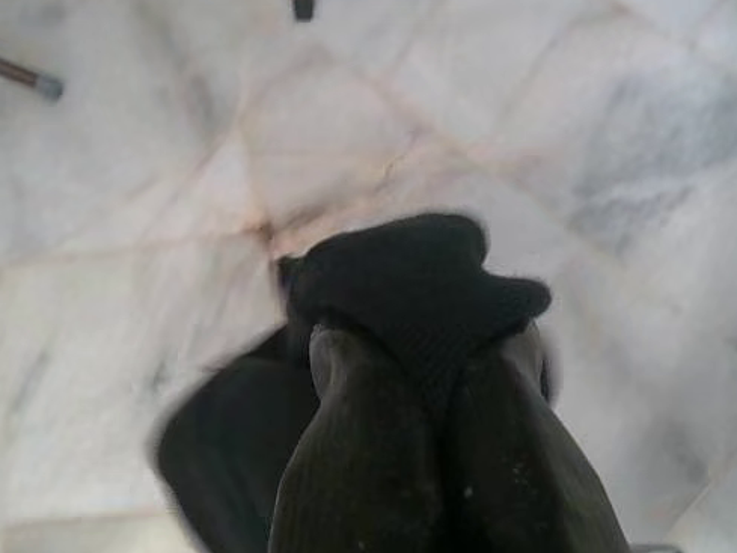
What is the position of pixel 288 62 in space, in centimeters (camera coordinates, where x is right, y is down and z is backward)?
(-9.5, -25.8, -74.8)

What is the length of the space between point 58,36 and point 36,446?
0.539 metres

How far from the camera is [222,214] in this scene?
28.45 inches

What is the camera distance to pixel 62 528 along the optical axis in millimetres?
680

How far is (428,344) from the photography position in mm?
80

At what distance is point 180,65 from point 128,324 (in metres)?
0.332

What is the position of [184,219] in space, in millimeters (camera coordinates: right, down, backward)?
(-217, -67, -731)

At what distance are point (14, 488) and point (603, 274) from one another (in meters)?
0.707

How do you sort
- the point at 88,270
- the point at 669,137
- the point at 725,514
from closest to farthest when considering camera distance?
1. the point at 725,514
2. the point at 669,137
3. the point at 88,270

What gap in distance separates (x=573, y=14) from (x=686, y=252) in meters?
0.299

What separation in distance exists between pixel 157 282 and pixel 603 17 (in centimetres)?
59.6

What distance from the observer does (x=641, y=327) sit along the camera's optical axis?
0.622m

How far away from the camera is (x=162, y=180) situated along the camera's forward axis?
29.53 inches

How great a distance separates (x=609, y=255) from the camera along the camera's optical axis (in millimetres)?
642

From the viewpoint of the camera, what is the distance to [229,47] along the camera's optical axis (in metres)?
0.770

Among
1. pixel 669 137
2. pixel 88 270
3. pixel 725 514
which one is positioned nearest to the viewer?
pixel 725 514

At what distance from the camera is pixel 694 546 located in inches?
22.57

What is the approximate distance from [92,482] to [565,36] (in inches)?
29.07

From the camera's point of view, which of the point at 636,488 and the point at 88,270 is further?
the point at 88,270

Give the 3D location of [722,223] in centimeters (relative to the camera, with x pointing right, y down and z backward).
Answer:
(36.9, -5.5, -63.2)

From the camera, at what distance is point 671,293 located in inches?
24.59

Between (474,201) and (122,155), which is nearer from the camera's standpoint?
(474,201)

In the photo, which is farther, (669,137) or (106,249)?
(106,249)
